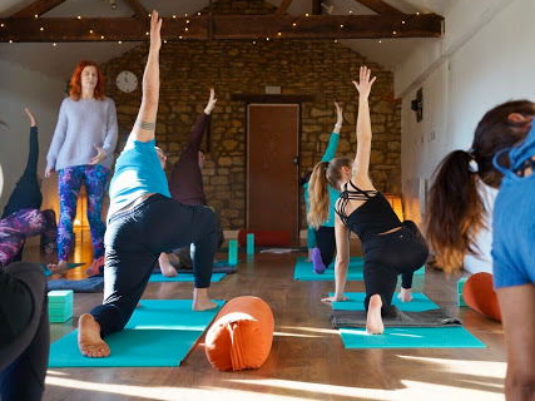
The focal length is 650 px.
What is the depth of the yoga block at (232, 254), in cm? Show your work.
Opposite edges: (232, 238), (233, 265)
Physical size ~ 27.3 cm
Size in the image = sqrt((233 - 232)**2 + (265 - 238)**2) = 27 px
Depth = focal length * physical size / size in the image = 650 * 27.3 / 27 = 657.2 cm
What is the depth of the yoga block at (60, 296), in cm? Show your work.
Opposite edges: (47, 296), (73, 296)
Physical size ~ 14.9 cm
Size in the image = 73 - 47 = 26 px
Depth = focal length * physical size / size in the image = 650 * 14.9 / 26 = 372.5 cm
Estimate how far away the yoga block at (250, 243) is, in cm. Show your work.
Opposite edges: (250, 232), (250, 256)
Physical size ~ 28.4 cm
Size in the image = 256 - 232 = 24 px
Depth = focal length * physical size / size in the image = 650 * 28.4 / 24 = 769.2 cm
